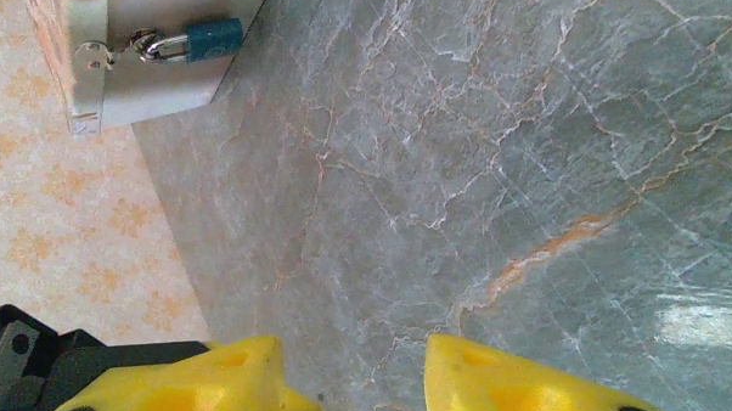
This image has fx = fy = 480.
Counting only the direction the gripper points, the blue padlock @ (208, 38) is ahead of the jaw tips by 15 cm.
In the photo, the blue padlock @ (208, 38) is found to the left of the gripper.
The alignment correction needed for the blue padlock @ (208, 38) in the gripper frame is 7 cm left and 4 cm up.
